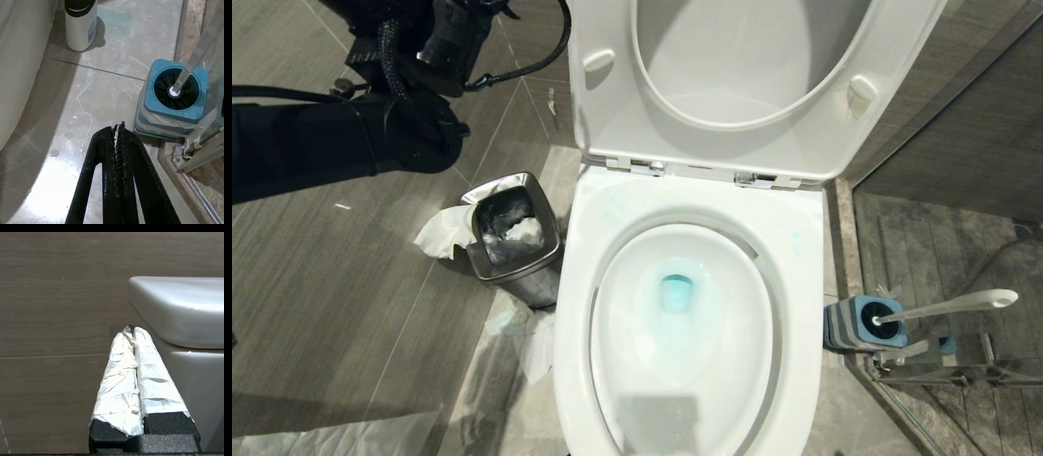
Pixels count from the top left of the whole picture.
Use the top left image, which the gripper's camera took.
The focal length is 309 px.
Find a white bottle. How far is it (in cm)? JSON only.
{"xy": [80, 14], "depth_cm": 59.3}
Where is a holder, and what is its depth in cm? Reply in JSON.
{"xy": [173, 100], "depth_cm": 52.9}
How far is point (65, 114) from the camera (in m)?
0.688
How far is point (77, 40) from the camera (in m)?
0.681
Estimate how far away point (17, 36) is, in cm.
58.5
